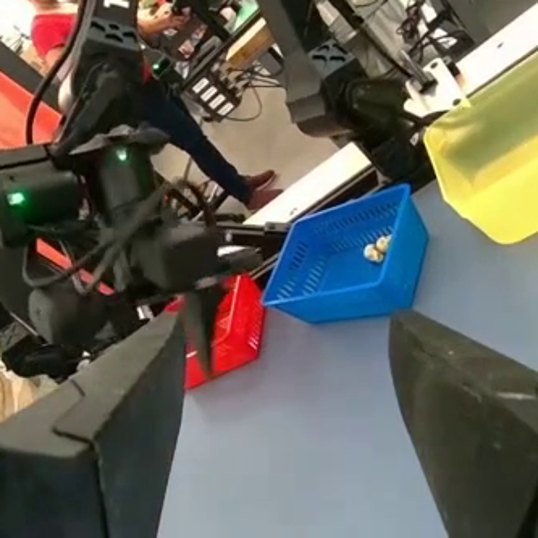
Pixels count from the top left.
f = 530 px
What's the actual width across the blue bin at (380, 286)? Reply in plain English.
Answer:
The blue bin at (380, 286): about 167 mm.
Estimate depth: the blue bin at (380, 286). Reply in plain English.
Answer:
Depth: 429 mm.
